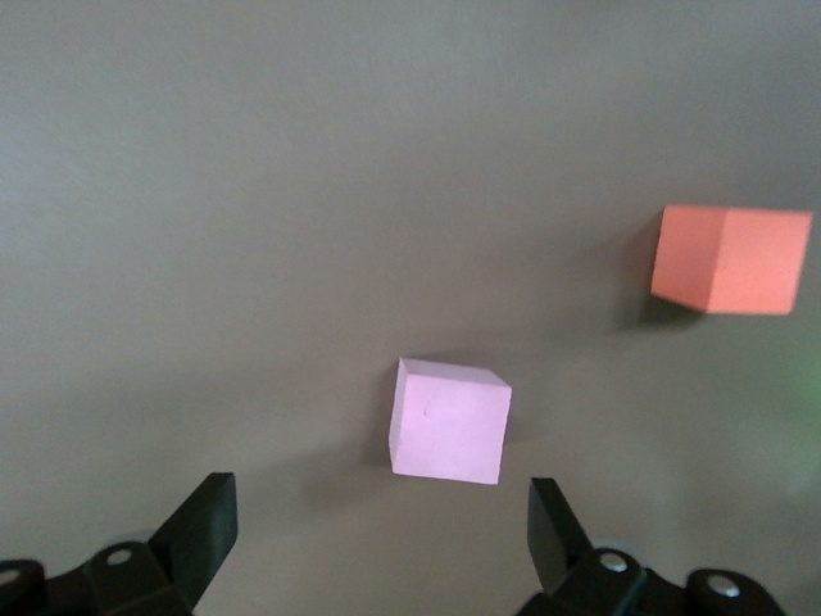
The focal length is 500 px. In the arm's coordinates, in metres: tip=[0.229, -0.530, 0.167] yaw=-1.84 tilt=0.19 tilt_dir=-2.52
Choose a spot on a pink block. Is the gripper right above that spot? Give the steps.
Pink block: at (449, 420)
Spot straight below the gripper: (361, 356)
Gap right in the picture ≈ 0.047 m
Gap up in the picture ≈ -0.022 m
Picture right, in the arm's axes = (cos(yaw), sin(yaw)) = (cos(-1.84), sin(-1.84)) = (-0.266, -0.964)
Picture up, in the arm's axes = (-sin(yaw), cos(yaw)) = (0.964, -0.266)
Move = gap right · picture right + gap up · picture up = 0.047 · (-0.266, -0.964) + (-0.022) · (0.964, -0.266) = (-0.034, -0.039) m
Target = tip + move = (0.229, -0.530) + (-0.034, -0.039) = (0.195, -0.569) m
Distance to move = √((-0.034)² + (-0.039)²) = 0.052 m
Lined up (within 0.02 m)? 0.052 ≥ 0.02, so no
